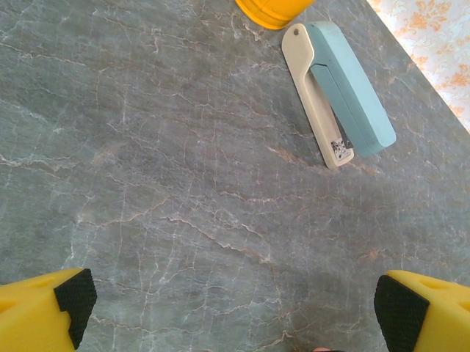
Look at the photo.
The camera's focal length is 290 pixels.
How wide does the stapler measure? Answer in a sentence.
The stapler has a width of 6.5 centimetres.
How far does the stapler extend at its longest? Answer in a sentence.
In real life, the stapler is about 13.7 centimetres long.
